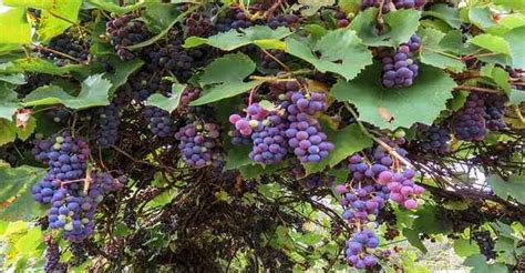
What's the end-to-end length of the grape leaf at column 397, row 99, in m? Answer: 0.17 metres.
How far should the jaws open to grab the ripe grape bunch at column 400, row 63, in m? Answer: 0.06 metres.
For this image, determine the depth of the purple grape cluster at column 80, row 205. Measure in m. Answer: 1.35 metres.
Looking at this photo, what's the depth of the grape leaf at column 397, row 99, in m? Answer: 1.29 metres.
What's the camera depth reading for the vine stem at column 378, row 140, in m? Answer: 1.28 metres.
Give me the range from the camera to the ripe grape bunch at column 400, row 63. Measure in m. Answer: 1.26 metres.
